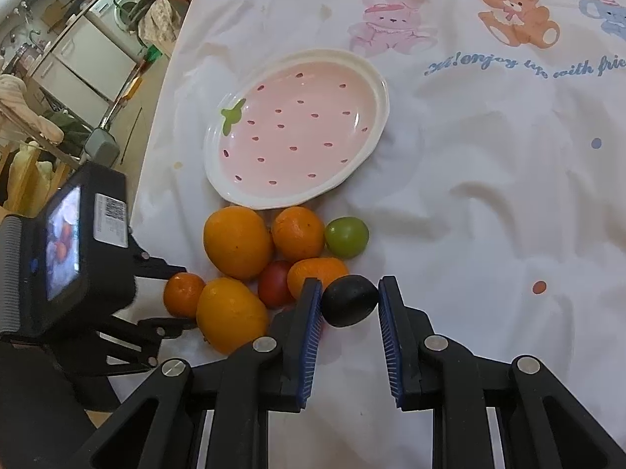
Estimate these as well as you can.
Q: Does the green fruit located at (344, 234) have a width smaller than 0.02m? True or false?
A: False
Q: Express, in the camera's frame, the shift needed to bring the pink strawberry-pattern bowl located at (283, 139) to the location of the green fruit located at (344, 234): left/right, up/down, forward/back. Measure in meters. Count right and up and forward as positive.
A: [+0.065, -0.091, -0.084]
